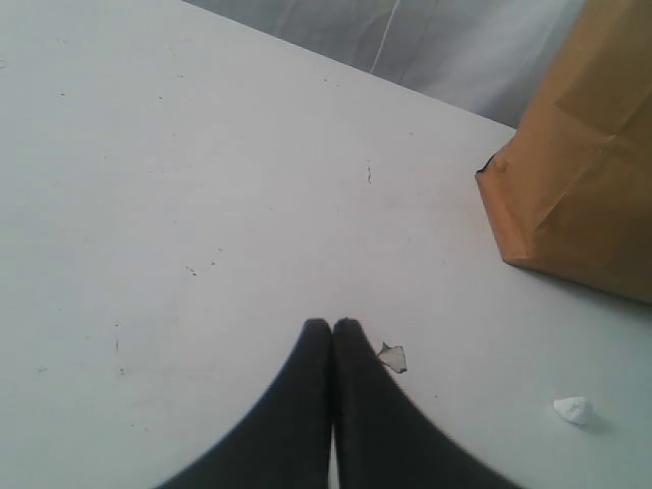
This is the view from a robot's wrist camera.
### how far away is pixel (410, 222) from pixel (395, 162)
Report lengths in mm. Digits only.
94

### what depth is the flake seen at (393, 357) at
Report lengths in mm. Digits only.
321

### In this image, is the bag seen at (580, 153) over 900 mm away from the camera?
no

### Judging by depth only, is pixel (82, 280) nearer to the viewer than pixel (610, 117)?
yes

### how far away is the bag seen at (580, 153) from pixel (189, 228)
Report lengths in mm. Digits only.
293

